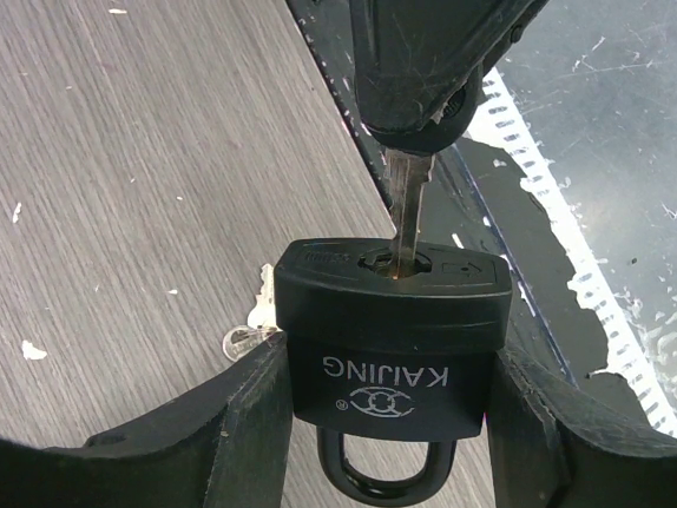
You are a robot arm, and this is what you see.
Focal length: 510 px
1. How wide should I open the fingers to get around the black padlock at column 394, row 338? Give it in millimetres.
50
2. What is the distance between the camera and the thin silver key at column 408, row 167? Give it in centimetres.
11.3
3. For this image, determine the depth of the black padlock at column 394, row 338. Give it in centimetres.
11.7
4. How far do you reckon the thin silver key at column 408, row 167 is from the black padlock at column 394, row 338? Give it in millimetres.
39
